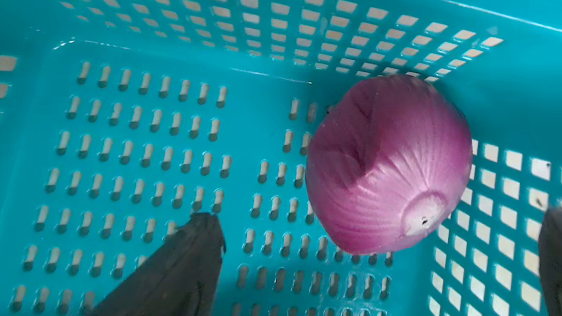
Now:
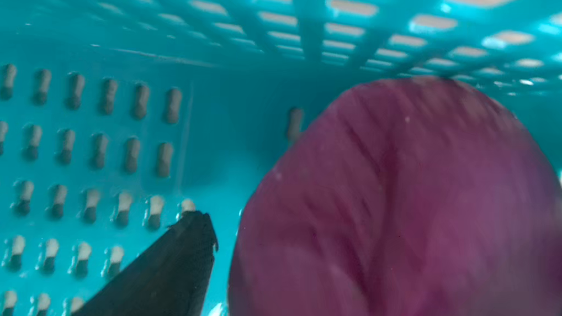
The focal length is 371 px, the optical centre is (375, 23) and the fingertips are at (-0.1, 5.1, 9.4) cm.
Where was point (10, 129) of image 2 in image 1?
[123, 109]
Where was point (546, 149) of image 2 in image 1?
[463, 113]
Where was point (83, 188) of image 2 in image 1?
[164, 146]
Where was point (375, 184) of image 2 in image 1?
[365, 122]
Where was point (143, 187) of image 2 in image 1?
[201, 146]
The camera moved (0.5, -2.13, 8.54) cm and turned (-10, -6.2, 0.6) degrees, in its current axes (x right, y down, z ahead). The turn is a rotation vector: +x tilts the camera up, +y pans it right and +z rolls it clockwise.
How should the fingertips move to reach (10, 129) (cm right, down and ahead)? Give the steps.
Same point in image 1: (123, 109)
Lens distortion: small
Without the rotation = (123, 109) rotated by (10, 6.2, -0.6) degrees = (183, 42)
Shift in x = 183 - 10 = 173 px
Pixels from centre = 183 - 375 = -192 px
Depth = (focal length × move right - pixels from centre × move ahead) / shift = (371 × 0.5 - (-192) × 8.54) / 173 = (185.5 - (-1639.68)) / 173 = 1825.18 / 173 = 10.6 cm
Right of the camera = (x - centre x) × depth / focal length = (10 - 375) × 10.6 / 371 = -10.4 cm
Down from the camera = (y - centre y) × depth / focal length = (129 - 23) × 10.6 / 371 = 3.0 cm
From the fingertips = (right, down, depth) - fingertips = (-10.4, 3.0, 10.6) - (-0.1, 5.1, 9.4) = (-10.3, -2.1, 1.2) cm
Would closing now pinch that exact spot? no
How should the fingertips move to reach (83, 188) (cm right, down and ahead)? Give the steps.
Same point in image 1: (164, 146)
Lens distortion: small
Without the rotation = (164, 146) rotated by (10, 6.2, -0.6) degrees = (222, 75)
Shift in x = 222 - 83 = 139 px
Pixels from centre = 222 - 375 = -153 px
Depth = (focal length × move right - pixels from centre × move ahead) / shift = (371 × 0.5 - (-153) × 8.54) / 139 = (185.5 - (-1306.62)) / 139 = 1492.12 / 139 = 10.7 cm
Right of the camera ≈ -8.4 cm
Down from the camera ≈ 4.5 cm
From the fingertips = (right, down, depth) - fingertips = (-8.4, 4.5, 10.7) - (-0.1, 5.1, 9.4) = (-8.3, -0.6, 1.3) cm
Would closing now pinch that exact spot? no
